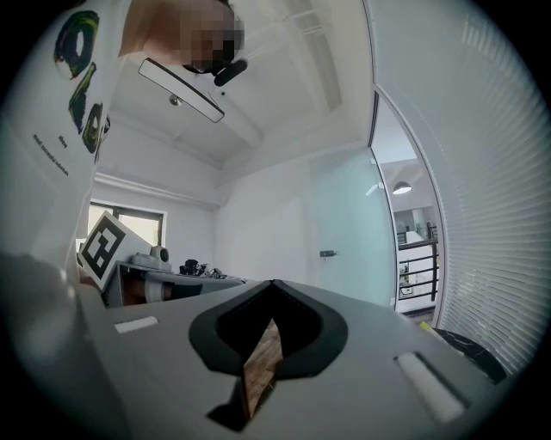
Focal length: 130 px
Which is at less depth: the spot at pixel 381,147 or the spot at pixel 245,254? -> the spot at pixel 381,147
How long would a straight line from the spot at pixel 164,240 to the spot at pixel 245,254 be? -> 1.49 meters
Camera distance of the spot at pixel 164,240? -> 1.86 meters
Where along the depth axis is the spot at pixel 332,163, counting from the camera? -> 1.66 meters
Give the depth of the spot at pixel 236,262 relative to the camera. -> 2.24 meters
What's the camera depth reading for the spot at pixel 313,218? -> 1.68 meters
